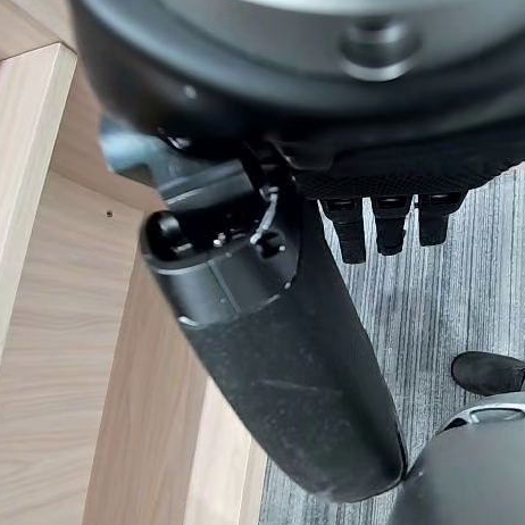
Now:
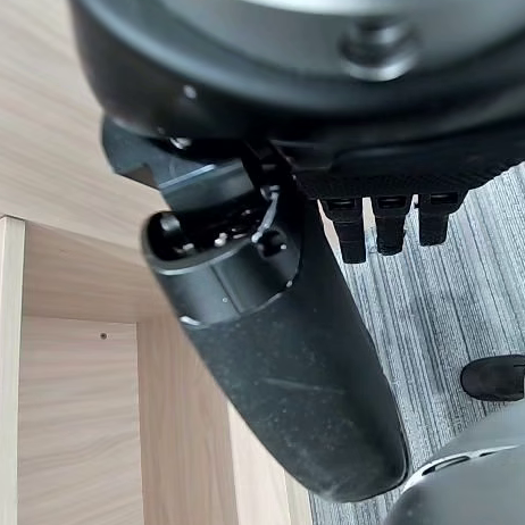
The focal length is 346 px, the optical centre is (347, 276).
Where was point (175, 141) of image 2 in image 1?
on the gripper
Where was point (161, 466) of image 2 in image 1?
[136, 358]
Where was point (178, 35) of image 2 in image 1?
on the gripper
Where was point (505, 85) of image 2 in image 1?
on the gripper
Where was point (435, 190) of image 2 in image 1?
on the gripper
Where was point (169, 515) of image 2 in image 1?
[132, 405]
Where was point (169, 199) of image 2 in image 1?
on the gripper
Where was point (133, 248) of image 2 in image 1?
hidden
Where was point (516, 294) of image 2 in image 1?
out of view
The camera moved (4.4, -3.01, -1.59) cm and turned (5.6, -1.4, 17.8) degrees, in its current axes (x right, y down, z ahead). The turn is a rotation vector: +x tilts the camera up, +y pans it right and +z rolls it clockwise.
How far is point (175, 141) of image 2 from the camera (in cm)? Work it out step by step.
Same point in image 1: it moves with the camera, so can't triangulate
Estimated depth ≈ 5.7 cm
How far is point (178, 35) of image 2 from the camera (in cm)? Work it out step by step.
Same point in image 1: it moves with the camera, so can't triangulate
Estimated depth ≈ 4.3 cm
